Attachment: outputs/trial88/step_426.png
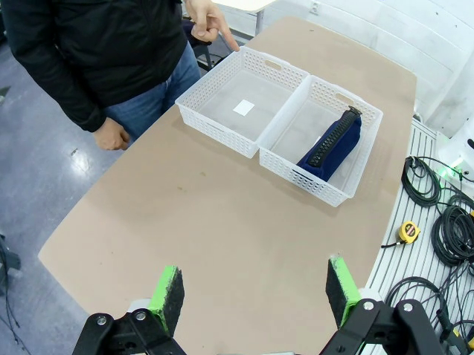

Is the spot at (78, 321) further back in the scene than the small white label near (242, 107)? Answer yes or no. Yes
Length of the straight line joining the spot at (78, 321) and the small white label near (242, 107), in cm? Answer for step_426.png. 133.6 cm
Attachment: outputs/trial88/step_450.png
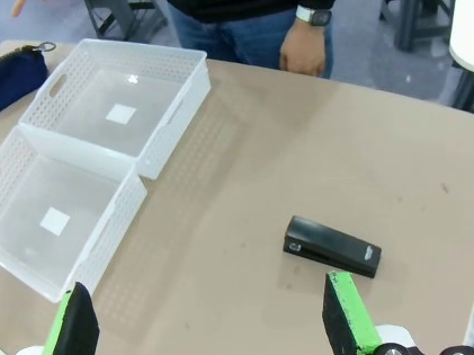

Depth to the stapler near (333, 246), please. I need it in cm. 44.8 cm
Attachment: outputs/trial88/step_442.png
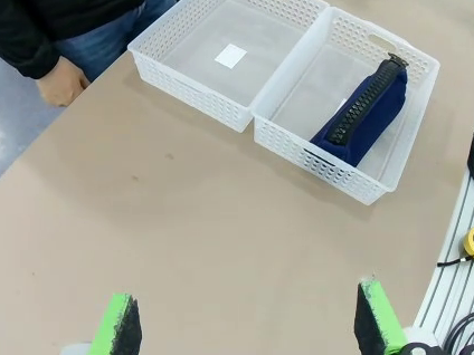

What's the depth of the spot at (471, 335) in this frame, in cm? 60.2 cm
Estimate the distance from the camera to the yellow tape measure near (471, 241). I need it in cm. 65.4 cm
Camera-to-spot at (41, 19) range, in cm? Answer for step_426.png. 36.3 cm
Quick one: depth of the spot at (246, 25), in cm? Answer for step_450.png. 77.6 cm
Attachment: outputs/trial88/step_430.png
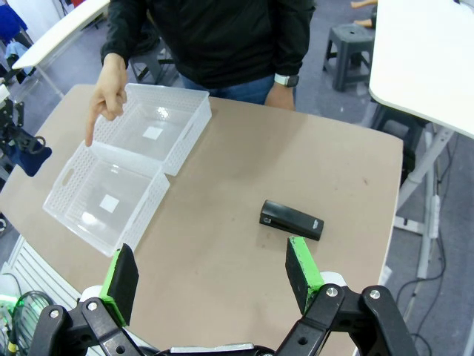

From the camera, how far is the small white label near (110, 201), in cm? 60.2 cm
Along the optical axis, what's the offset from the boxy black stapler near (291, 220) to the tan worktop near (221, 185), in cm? 11.3 cm
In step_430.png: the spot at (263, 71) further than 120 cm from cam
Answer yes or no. No
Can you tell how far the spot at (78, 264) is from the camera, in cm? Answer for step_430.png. 54.0 cm
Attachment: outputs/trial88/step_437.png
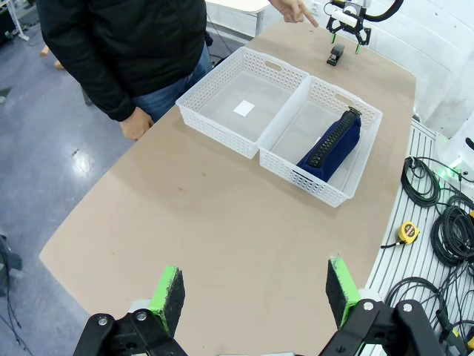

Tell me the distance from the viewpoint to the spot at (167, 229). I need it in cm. 50.7 cm
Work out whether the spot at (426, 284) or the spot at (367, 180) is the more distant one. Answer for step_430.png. The spot at (426, 284)
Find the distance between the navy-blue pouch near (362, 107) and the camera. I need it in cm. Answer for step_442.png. 52.2 cm
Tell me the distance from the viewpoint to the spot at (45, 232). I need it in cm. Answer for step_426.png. 133.3 cm
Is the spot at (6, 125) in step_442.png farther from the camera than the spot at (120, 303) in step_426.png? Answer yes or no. Yes
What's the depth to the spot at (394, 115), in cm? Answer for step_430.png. 121.2 cm
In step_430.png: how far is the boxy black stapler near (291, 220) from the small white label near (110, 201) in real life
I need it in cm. 42.8 cm
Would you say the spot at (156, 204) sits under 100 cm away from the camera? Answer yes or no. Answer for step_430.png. Yes
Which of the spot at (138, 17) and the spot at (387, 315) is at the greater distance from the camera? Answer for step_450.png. The spot at (138, 17)
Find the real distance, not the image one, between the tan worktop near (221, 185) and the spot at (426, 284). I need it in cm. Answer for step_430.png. 126.1 cm
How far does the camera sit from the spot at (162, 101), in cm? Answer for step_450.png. 68.2 cm
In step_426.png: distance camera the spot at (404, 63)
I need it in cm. 156.5 cm
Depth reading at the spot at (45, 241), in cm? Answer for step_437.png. 132.0 cm
